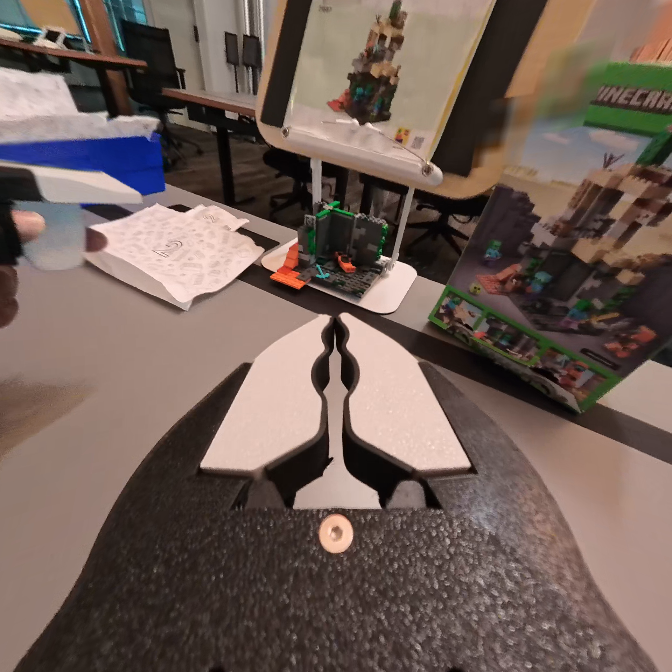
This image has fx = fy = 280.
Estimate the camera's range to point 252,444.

6.9 cm, roughly.

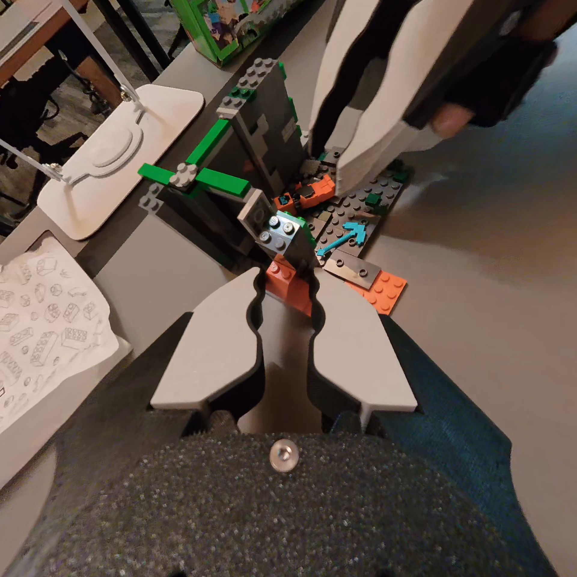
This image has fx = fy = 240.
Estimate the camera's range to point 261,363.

7.6 cm, roughly.

